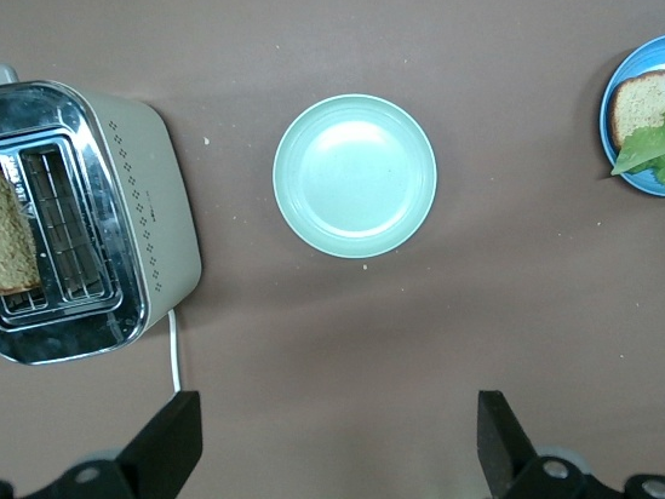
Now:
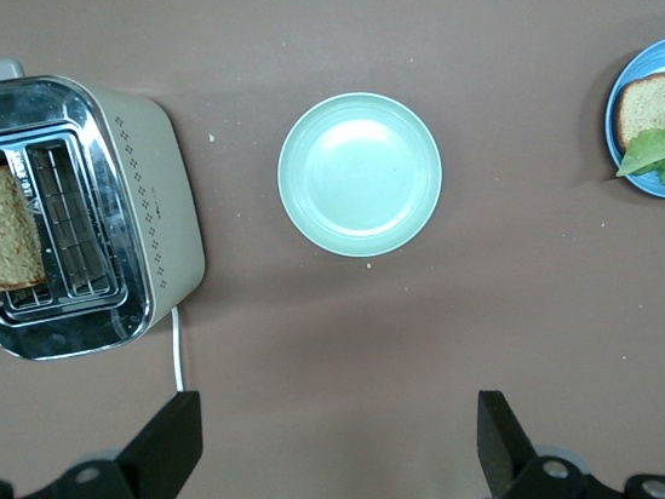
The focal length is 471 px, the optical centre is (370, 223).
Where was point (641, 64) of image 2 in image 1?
[635, 63]
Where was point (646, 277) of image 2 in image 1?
[643, 276]
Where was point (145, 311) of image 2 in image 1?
[141, 315]
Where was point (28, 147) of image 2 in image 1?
[22, 152]
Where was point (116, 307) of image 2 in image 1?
[112, 310]
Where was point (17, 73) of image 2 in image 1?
[11, 78]
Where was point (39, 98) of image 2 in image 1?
[32, 103]
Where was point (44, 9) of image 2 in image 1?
[38, 14]
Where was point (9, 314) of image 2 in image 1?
[4, 318]
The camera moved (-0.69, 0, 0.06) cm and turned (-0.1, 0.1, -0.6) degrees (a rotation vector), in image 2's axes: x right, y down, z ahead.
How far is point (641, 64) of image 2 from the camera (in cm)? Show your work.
Match in image 1: (635, 63)
Lens distortion: small
Without the rotation = (635, 63) rotated by (0.1, -0.1, 0.6) degrees = (636, 65)
Parallax in x = 636 − 641 = -5 px, too small to triangulate
Estimated depth ≈ 58.3 cm
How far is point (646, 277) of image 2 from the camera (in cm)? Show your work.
Match in image 1: (643, 276)
Lens distortion: small
Without the rotation = (643, 276) rotated by (0.1, -0.1, 0.6) degrees = (641, 278)
Parallax in x = 641 − 646 = -5 px, too small to triangulate
Estimated depth ≈ 63.1 cm
